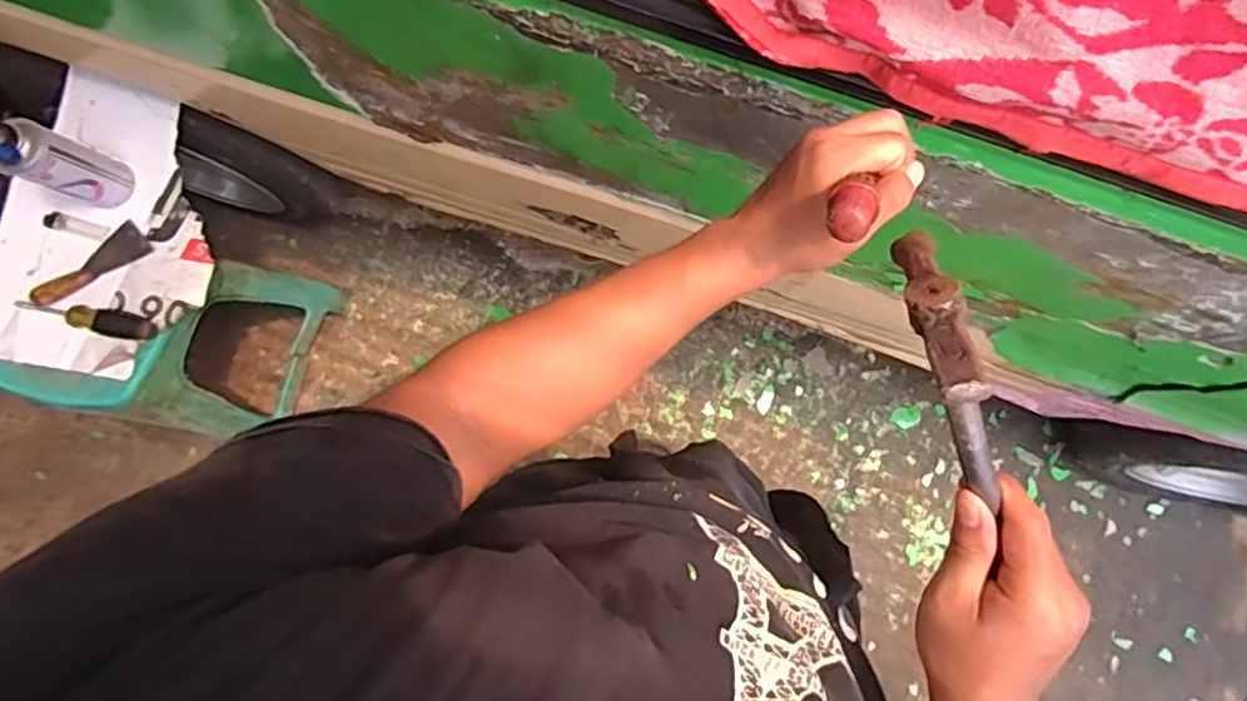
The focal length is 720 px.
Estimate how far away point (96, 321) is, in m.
0.921
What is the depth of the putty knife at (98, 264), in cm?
95.0
